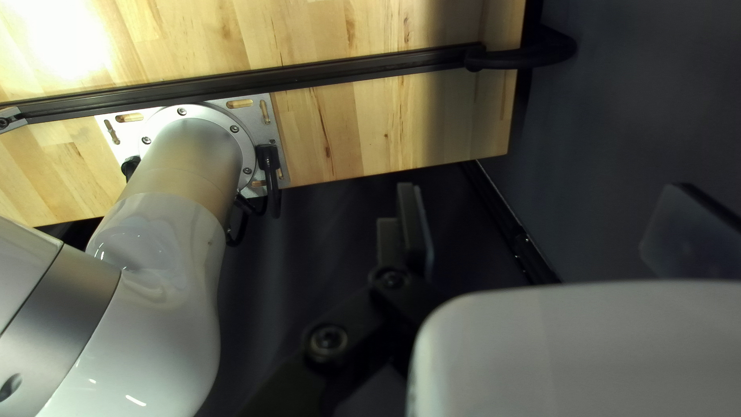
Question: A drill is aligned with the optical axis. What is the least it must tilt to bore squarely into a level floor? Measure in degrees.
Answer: 36

